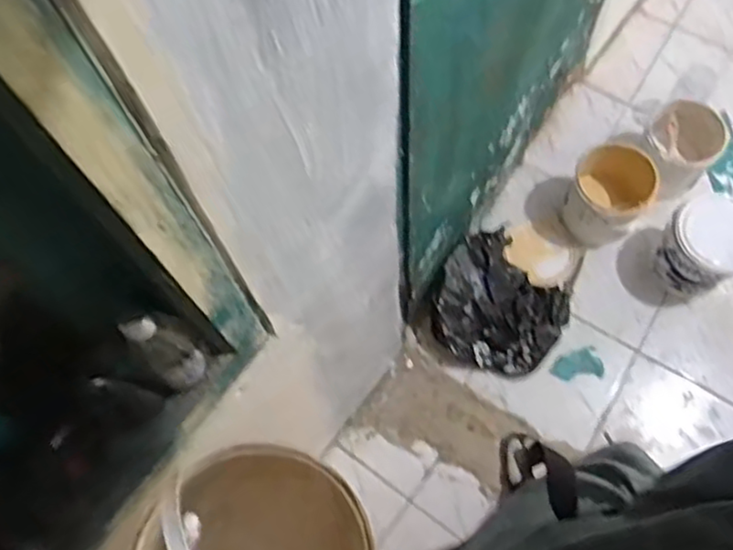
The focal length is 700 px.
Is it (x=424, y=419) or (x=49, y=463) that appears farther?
(x=424, y=419)

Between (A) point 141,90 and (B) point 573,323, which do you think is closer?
(A) point 141,90

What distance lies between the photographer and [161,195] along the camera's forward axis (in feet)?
1.563

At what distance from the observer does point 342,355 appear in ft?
3.958

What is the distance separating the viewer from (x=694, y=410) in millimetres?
1548

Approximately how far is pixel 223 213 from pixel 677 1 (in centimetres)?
189.7

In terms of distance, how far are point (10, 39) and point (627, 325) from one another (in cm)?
153.3

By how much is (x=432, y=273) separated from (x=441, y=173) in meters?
0.381

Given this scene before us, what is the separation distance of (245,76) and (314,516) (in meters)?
0.472

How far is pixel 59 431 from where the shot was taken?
0.662 meters

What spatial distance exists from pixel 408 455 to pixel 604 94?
1090 millimetres

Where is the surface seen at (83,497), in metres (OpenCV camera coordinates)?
(-0.271, 0.214, 0.691)

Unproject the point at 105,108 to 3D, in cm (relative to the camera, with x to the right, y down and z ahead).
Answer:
(-14.1, -9.1, 38.6)

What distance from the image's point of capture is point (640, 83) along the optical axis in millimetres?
1826

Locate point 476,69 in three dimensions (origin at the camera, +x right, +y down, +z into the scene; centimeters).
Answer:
(15.6, -28.9, 97.0)

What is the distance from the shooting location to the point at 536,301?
5.359 feet

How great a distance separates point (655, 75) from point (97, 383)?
1.657 meters

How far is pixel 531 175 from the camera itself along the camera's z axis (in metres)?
1.819

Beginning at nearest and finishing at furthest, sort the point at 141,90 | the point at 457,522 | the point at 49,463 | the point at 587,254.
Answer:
the point at 141,90 → the point at 49,463 → the point at 457,522 → the point at 587,254

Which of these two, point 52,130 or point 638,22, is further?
point 638,22

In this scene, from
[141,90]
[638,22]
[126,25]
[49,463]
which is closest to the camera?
[126,25]

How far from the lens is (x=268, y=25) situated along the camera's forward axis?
1.476 feet

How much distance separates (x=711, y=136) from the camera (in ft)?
5.395
